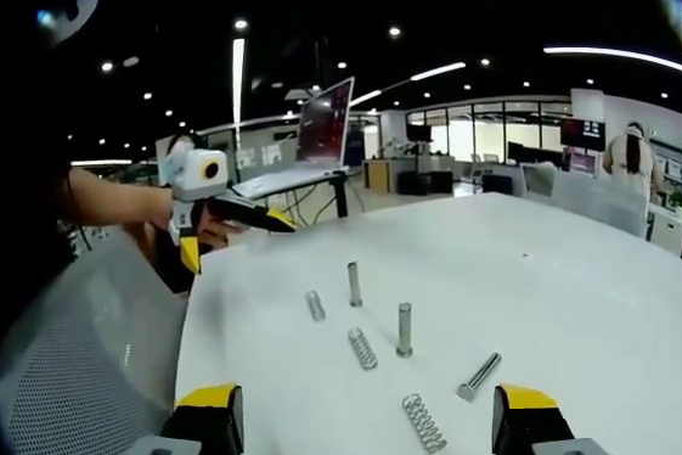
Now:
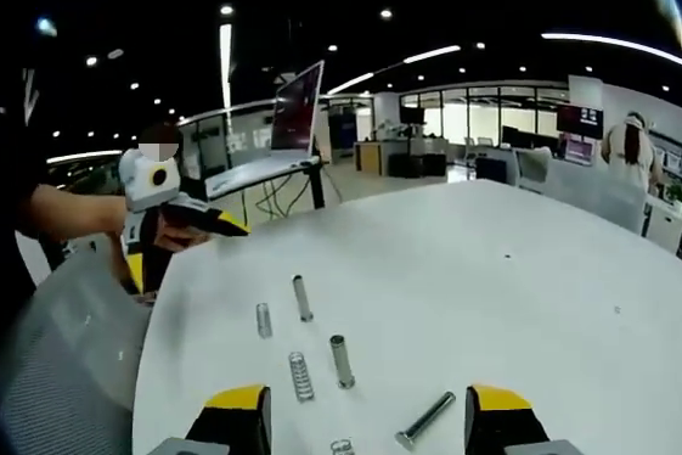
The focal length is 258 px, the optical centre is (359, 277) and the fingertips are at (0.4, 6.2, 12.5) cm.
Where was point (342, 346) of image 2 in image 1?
[408, 313]
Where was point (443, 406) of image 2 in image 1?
[492, 364]
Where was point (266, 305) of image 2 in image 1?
[316, 293]
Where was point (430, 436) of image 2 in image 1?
[486, 389]
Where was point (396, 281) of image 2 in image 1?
[433, 274]
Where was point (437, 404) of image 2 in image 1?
[487, 363]
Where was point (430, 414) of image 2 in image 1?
[485, 370]
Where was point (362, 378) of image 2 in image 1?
[418, 348]
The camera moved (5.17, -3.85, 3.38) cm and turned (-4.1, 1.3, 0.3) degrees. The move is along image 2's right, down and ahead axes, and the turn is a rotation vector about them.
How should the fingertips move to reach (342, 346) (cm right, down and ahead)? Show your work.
Same point in image 1: (408, 313)
Lens distortion: small
Corrected for the turn = (408, 313) rotated by (4.1, -1.3, -0.3) degrees = (402, 294)
Parallax in x = 402 - 342 = 60 px
Pixels from centre = 402 - 359 = 43 px
Depth = (focal length * move right - pixels from centre * move ahead) / parallax = (258 * 5.17 - 43 * 3.38) / 60 = (1333.86 - 145.34) / 60 = 1188.52 / 60 = 19.8 cm
Right of the camera = (x - centre x) * depth / focal length = (342 - 359) * 19.8 / 258 = -1.3 cm
Down from the camera = (y - centre y) * depth / focal length = (346 - 277) * 19.8 / 258 = 5.3 cm
Offset = (right, down, depth) - fingertips = (-1.3, 5.3, 19.8) - (0.4, 6.2, 12.5) = (-1.7, -0.9, 7.3) cm
If I closed now, would that point be between the fingertips? no
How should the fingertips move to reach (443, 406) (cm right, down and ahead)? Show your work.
Same point in image 1: (492, 364)
Lens distortion: large, but it mostly cancels out here
Corrected for the turn = (492, 364) rotated by (4.1, -1.3, -0.3) degrees = (482, 342)
Parallax in y = 342 - 406 = -64 px
Pixels from centre = 342 - 277 = 65 px
Depth = (focal length * move down - pixels from centre * move ahead) / parallax = (258 * (-3.85) - 65 * 3.38) / (-64) = (-993.3 - 219.7) / (-64) = -1213 / (-64) = 19.0 cm
Right of the camera ≈ 7.0 cm
Down from the camera ≈ 10.9 cm
Offset = (right, down, depth) - fingertips = (7.0, 10.9, 19.0) - (0.4, 6.2, 12.5) = (6.6, 4.7, 6.5) cm
If I closed now, would that point be between the fingertips? no
